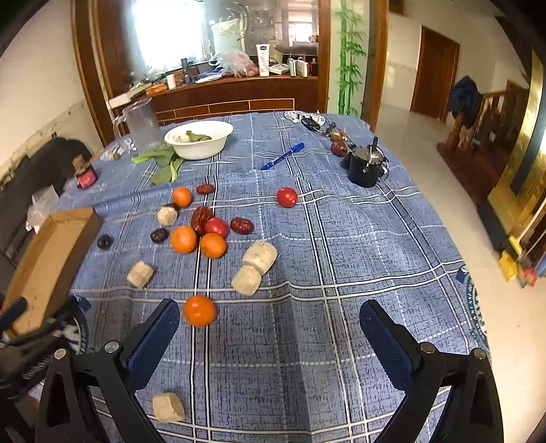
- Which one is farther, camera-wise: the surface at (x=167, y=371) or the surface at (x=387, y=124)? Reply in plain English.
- Depth comparison of the surface at (x=167, y=371) and the surface at (x=387, y=124): the farther is the surface at (x=387, y=124).
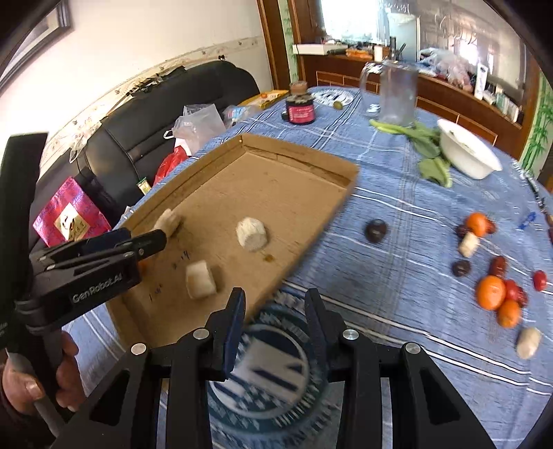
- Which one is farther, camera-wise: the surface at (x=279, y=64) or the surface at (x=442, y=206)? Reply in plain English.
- Depth comparison of the surface at (x=279, y=64) and the surface at (x=442, y=206): the farther is the surface at (x=279, y=64).
